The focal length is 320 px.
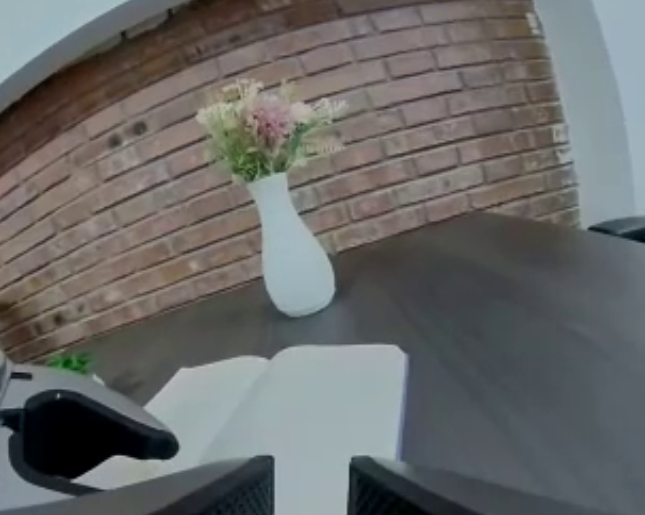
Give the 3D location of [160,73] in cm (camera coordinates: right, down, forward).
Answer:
(-37.7, -45.1, 67.8)

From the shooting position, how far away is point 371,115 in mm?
745

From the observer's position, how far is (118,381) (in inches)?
16.81

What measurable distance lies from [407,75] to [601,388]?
77.1 centimetres

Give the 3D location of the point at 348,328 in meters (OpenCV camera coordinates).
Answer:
(0.032, 0.087, 0.387)

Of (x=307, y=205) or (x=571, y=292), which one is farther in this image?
(x=307, y=205)

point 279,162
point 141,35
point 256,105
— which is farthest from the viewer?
point 141,35

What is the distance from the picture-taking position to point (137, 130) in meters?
0.697

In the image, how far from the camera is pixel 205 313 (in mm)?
638

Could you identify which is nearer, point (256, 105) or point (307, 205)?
point (256, 105)

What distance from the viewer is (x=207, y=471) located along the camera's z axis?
8.3cm

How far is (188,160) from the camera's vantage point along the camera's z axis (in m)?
0.723

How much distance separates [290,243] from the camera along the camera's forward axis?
1.482 feet

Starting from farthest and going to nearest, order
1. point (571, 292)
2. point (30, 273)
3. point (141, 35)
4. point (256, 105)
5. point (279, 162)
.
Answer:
point (30, 273), point (141, 35), point (279, 162), point (256, 105), point (571, 292)

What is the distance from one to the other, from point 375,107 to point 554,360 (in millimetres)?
685

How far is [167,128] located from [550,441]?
858mm

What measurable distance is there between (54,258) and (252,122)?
0.755 meters

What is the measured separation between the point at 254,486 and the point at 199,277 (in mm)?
748

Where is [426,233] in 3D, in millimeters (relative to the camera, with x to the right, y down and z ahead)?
(239, -59, 726)

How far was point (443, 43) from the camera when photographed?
726 millimetres

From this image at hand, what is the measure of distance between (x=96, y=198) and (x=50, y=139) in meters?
0.220

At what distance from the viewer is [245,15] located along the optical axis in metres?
0.674
